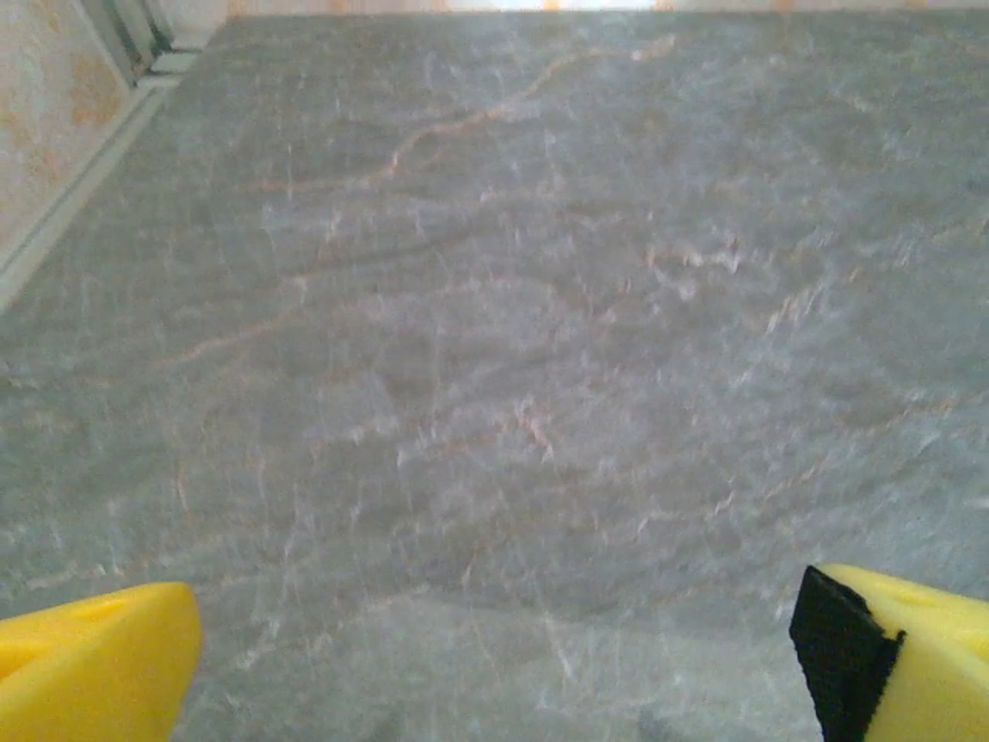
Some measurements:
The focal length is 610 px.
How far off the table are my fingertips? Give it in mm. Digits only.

80

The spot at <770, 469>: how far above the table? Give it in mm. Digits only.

0

